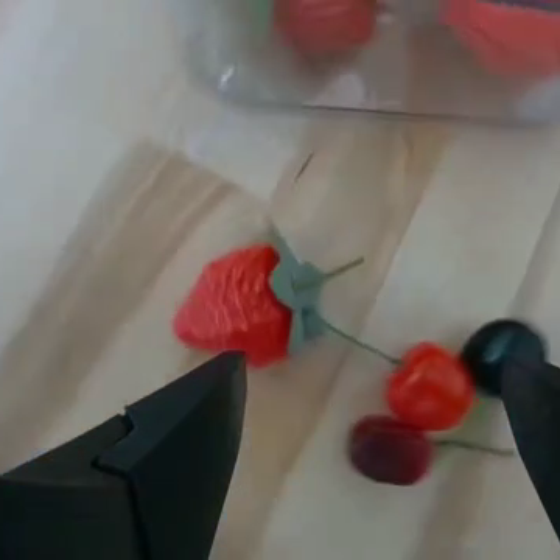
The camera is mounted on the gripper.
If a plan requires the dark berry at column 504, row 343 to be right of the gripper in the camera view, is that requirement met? yes
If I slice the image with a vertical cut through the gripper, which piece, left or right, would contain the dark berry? right
